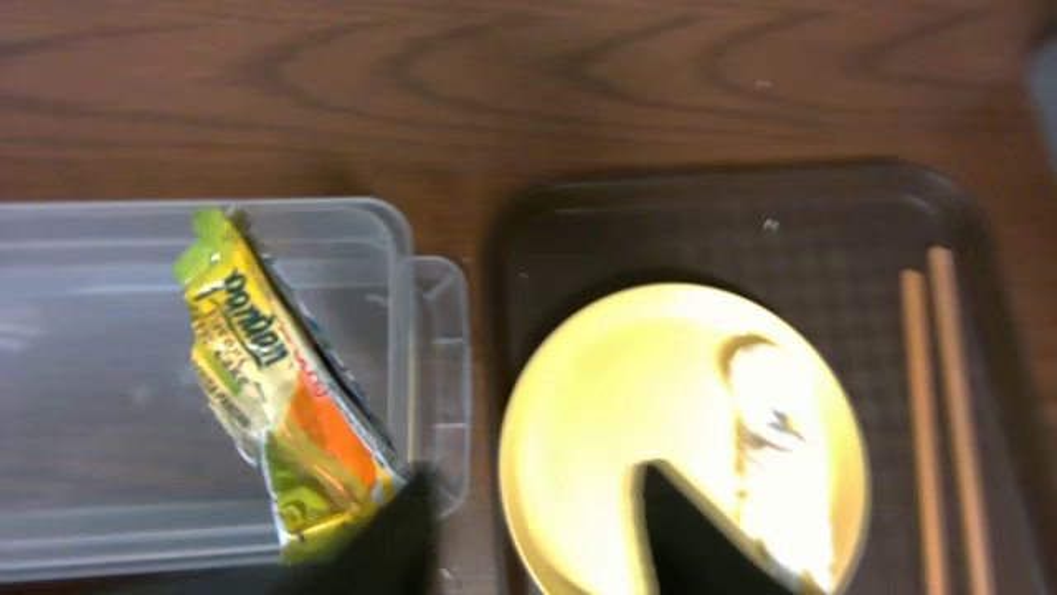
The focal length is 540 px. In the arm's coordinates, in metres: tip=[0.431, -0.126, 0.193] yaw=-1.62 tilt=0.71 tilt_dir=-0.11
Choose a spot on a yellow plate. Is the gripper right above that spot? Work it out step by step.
Yellow plate: at (621, 404)
Where the gripper would land: (511, 457)
Gap right in the picture: about 0.059 m
Gap up in the picture: about 0.027 m
Picture right, in the arm's axes = (cos(yaw), sin(yaw)) = (cos(-1.62), sin(-1.62)) = (-0.049, -0.999)
Picture up, in the arm's axes = (-sin(yaw), cos(yaw)) = (0.999, -0.049)
Move = gap right * picture right + gap up * picture up = 0.059 * (-0.049, -0.999) + 0.027 * (0.999, -0.049) = (0.024, -0.060) m
Target = tip + move = (0.431, -0.126) + (0.024, -0.060) = (0.455, -0.186) m
Length of the move = sqrt(0.024^2 + (-0.060)^2) = 0.065 m
Lined up (within 0.02 m)? 0.065 >= 0.02, so no
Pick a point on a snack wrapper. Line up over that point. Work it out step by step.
Snack wrapper: at (284, 394)
Where the gripper would land: (511, 457)
Gap right in the picture: about -0.081 m
Gap up in the picture: about 0.023 m
Picture right, in the arm's axes = (cos(yaw), sin(yaw)) = (cos(-1.62), sin(-1.62)) = (-0.049, -0.999)
Picture up, in the arm's axes = (-sin(yaw), cos(yaw)) = (0.999, -0.049)
Move = gap right * picture right + gap up * picture up = -0.081 * (-0.049, -0.999) + 0.023 * (0.999, -0.049) = (0.027, 0.080) m
Target = tip + move = (0.431, -0.126) + (0.027, 0.080) = (0.458, -0.046) m
Length of the move = sqrt(0.027^2 + 0.080^2) = 0.084 m
Lined up already (within 0.02 m)? 0.084 >= 0.02, so no
